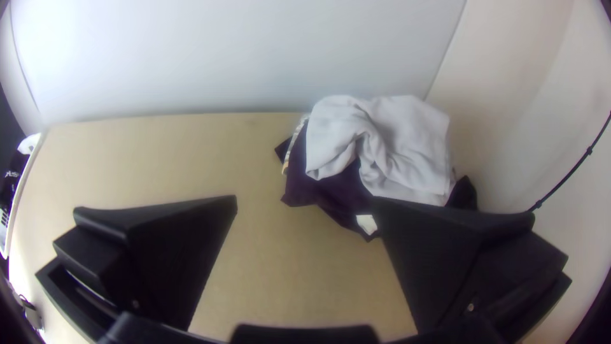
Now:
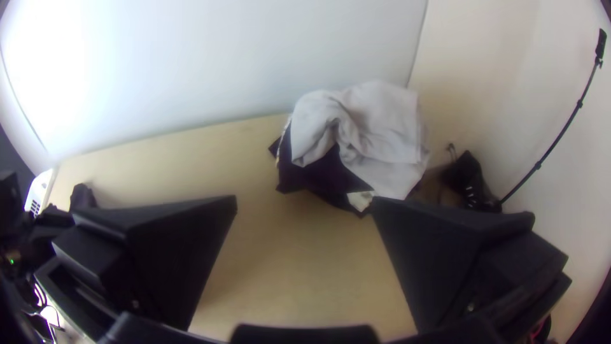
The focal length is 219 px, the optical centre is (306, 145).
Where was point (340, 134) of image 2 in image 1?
[364, 149]
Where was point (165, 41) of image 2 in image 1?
[178, 13]
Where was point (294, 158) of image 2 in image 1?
[308, 169]
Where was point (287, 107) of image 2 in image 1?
[293, 105]
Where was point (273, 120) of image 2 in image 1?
[281, 117]
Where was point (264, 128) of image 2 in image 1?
[272, 125]
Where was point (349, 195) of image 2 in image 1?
[361, 216]
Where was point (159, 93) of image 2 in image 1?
[162, 69]
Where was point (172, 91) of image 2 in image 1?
[177, 69]
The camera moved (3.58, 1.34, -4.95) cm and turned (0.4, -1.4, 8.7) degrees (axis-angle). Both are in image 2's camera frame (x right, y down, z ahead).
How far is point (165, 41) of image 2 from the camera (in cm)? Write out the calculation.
Same point in image 1: (178, 13)
Lens distortion: too large to triangulate
Depth: about 45.0 cm
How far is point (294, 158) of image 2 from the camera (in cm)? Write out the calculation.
Same point in image 1: (308, 169)
Lens distortion: small
Without the rotation = (308, 169) rotated by (-0.4, 1.4, -8.7) degrees = (317, 170)
Shift in x = 317 - 294 = 23 px
Pixels from centre = 317 - 306 = 11 px
Depth = (focal length * move right - pixels from centre * move ahead) / shift = (219 * 3.58 - 11 * (-4.95)) / 23 = (784.02 - (-54.45)) / 23 = 838.47 / 23 = 36.5 cm
